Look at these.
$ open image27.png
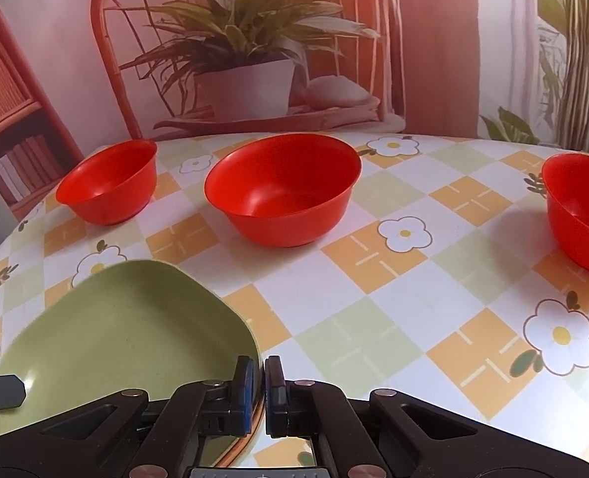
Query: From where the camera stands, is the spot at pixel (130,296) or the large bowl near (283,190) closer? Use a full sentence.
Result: In the depth comparison of the spot at pixel (130,296) and the large bowl near (283,190), the closer one is the spot at pixel (130,296).
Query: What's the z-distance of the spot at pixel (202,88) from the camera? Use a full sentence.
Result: Looking through the camera, the spot at pixel (202,88) is about 19.5 inches away.
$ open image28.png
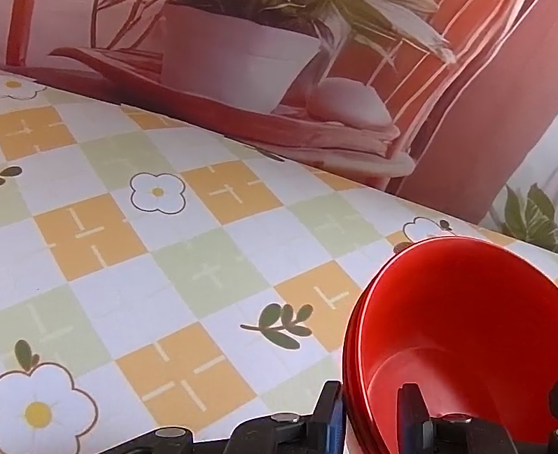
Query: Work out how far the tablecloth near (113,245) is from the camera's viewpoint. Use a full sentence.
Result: Relative to the camera, the tablecloth near (113,245) sits at a depth of 12.1 inches.
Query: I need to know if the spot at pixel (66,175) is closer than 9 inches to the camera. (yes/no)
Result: No
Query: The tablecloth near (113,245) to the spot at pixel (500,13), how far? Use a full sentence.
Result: The straight-line distance between the tablecloth near (113,245) and the spot at pixel (500,13) is 14.1 inches.
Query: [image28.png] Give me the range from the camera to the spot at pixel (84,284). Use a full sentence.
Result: The camera sees the spot at pixel (84,284) at a depth of 11.1 inches.
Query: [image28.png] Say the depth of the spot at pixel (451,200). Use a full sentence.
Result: Along the camera's viewing axis, the spot at pixel (451,200) is 22.5 inches out.
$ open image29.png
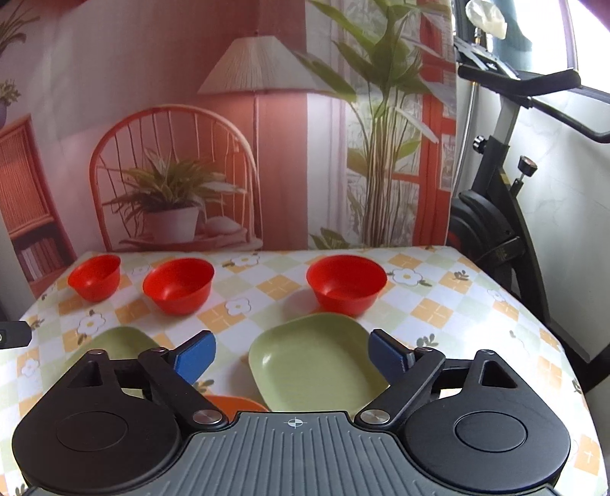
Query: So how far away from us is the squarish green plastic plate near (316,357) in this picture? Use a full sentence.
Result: In this image, the depth of the squarish green plastic plate near (316,357) is roughly 13.1 inches.
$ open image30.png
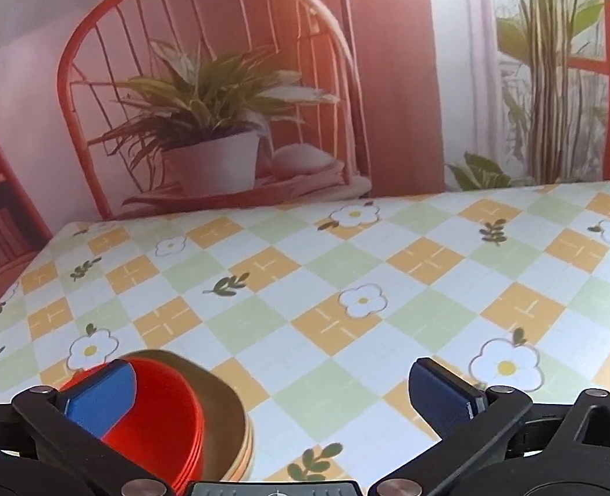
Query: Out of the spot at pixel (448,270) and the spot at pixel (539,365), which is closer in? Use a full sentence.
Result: Of the spot at pixel (539,365) and the spot at pixel (448,270), the one nearer the lens is the spot at pixel (539,365).
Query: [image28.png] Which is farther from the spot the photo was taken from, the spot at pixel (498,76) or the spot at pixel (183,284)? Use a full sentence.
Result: Between the spot at pixel (498,76) and the spot at pixel (183,284), the greater distance from the camera belongs to the spot at pixel (498,76).
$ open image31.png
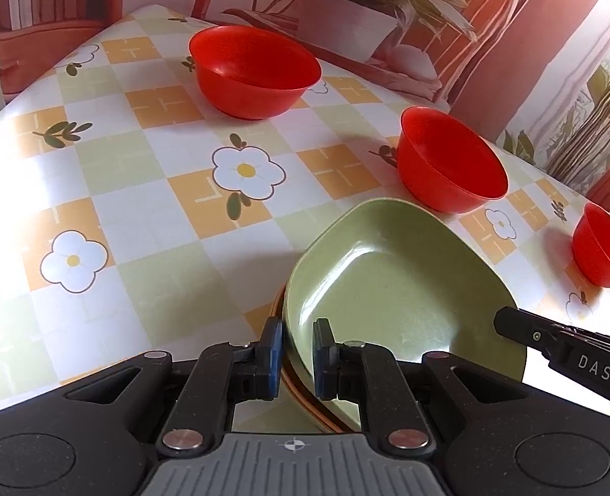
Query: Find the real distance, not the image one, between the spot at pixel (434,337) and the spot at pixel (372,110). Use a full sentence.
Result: distance from the spot at pixel (434,337) to the spot at pixel (372,110) is roughly 10.6 inches
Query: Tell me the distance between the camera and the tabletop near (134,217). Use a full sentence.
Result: In camera coordinates, the tabletop near (134,217) has a depth of 8.7 inches.
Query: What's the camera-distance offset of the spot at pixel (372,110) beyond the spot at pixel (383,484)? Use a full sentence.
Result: How much farther the spot at pixel (372,110) is than the spot at pixel (383,484) from the camera: 13.4 inches.
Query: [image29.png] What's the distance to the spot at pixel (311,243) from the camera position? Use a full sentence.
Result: The z-distance from the camera to the spot at pixel (311,243) is 27.8 inches.
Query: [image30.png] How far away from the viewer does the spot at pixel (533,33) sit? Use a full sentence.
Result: Along the camera's viewing axis, the spot at pixel (533,33) is 19.0 inches out.
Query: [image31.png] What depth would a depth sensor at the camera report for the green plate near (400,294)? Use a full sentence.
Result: The green plate near (400,294) has a depth from the camera of 8.4 inches.
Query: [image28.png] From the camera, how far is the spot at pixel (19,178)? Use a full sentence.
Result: Relative to the camera, the spot at pixel (19,178) sits at a depth of 12.5 inches.
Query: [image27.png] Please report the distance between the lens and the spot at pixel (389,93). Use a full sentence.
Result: The camera sees the spot at pixel (389,93) at a depth of 19.0 inches.
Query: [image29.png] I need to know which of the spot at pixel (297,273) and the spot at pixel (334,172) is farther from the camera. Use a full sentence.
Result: Measured from the camera, the farther of the spot at pixel (297,273) and the spot at pixel (334,172) is the spot at pixel (334,172).
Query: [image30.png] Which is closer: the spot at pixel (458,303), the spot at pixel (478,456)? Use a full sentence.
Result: In the depth comparison of the spot at pixel (458,303) and the spot at pixel (478,456), the closer one is the spot at pixel (478,456).
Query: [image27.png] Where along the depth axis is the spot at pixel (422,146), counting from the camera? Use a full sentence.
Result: Along the camera's viewing axis, the spot at pixel (422,146) is 14.6 inches out.
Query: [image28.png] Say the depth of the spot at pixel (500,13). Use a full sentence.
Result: The camera sees the spot at pixel (500,13) at a depth of 15.5 inches.
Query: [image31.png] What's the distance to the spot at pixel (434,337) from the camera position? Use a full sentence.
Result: The distance between the lens and the spot at pixel (434,337) is 8.3 inches.
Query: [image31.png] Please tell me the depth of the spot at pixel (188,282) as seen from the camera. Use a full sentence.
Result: The spot at pixel (188,282) has a depth from the camera of 8.3 inches.
